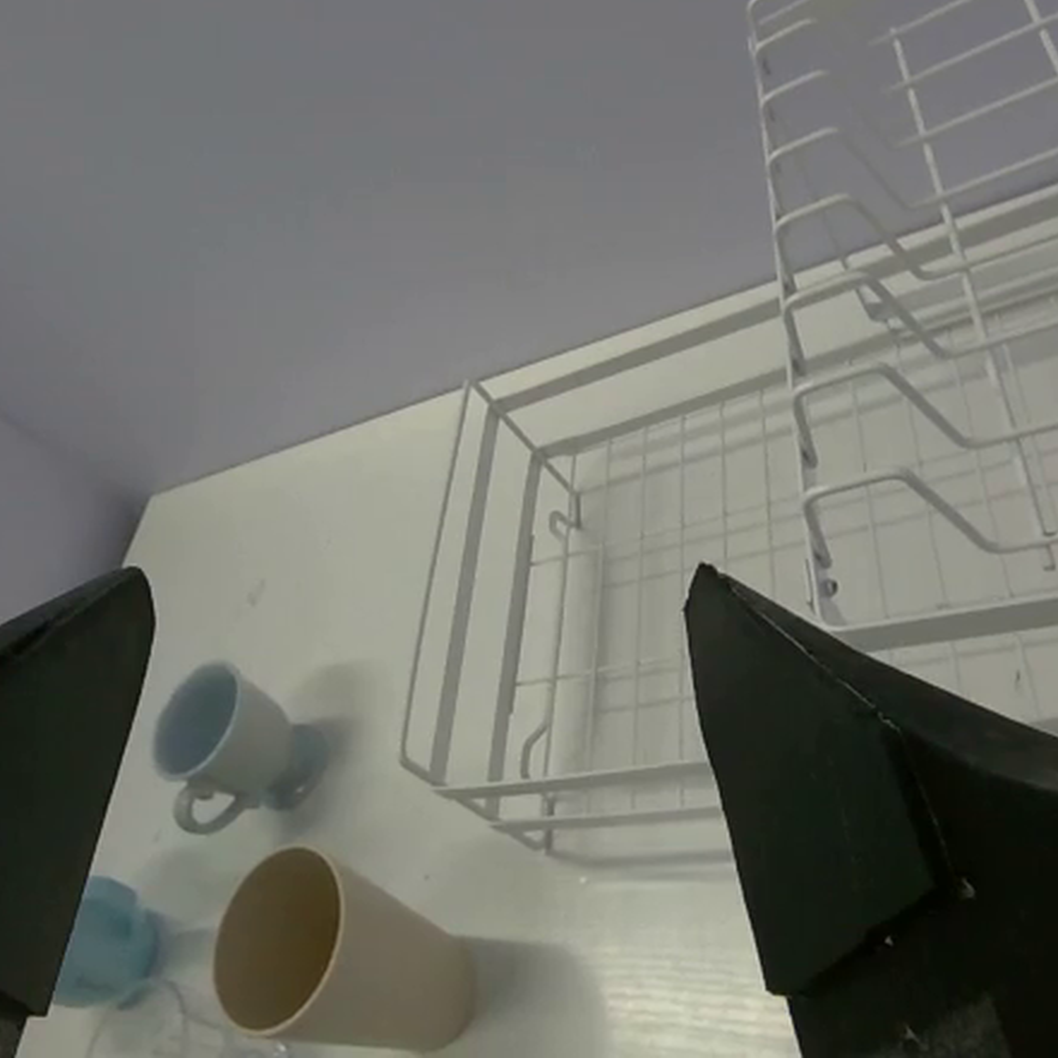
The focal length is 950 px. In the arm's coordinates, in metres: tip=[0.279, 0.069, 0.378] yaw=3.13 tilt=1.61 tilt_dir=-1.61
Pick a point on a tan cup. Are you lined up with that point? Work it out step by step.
Tan cup: pixel (351, 963)
Spot straight below the gripper: (995, 1041)
Offset right in the image: about -0.236 m
Offset up in the image: about 0.039 m
Image right, in the arm's axes = (cos(yaw), sin(yaw)) = (cos(3.13), sin(3.13)) = (-1.000, 0.012)
Image up, in the arm's axes = (-sin(yaw), cos(yaw)) = (-0.012, -1.000)
Move = offset right * image right + offset up * image up = -0.236 * (-1.000, 0.012) + 0.039 * (-0.012, -1.000) = (0.236, -0.042) m
Goal = tip + move = (0.279, 0.069) + (0.236, -0.042) = (0.515, 0.027) m
Distance to move = sqrt(0.236^2 + (-0.042)^2) = 0.240 m
Lined up (within 0.02 m)? 0.240 >= 0.02, so no
